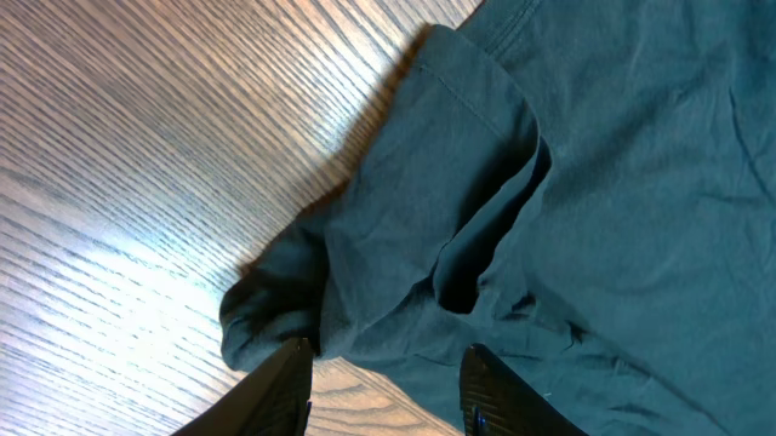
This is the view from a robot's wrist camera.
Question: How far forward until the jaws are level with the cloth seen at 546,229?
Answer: About 14.8 cm

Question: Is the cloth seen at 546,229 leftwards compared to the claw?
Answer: No

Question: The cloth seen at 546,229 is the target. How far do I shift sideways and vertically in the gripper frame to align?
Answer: Right 9.9 cm; down 4.2 cm

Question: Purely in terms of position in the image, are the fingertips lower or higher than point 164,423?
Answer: Higher

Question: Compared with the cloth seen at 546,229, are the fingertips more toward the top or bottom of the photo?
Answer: Bottom

